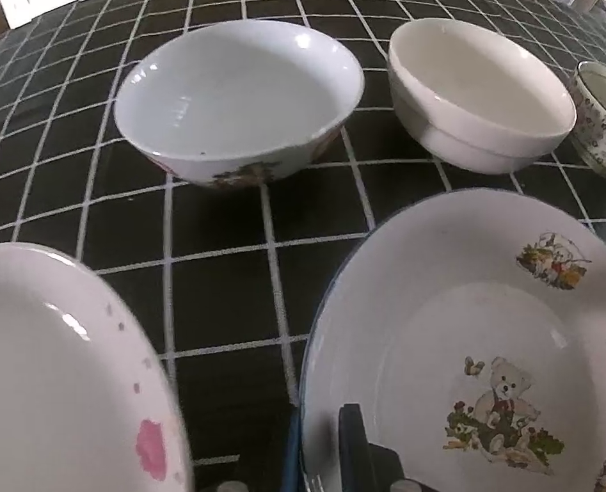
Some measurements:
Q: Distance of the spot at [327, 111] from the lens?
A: 7.5 inches
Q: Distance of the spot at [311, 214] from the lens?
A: 7.8 inches
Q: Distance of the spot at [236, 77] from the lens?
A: 8.2 inches
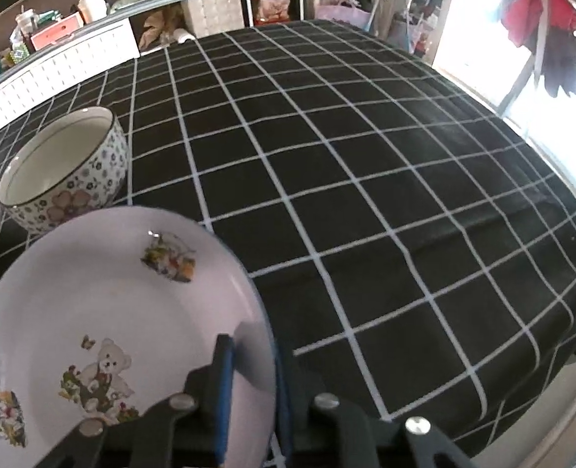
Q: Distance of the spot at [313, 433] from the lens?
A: 2.6 inches
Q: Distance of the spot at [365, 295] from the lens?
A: 6.2 inches
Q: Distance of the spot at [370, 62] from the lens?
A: 13.8 inches
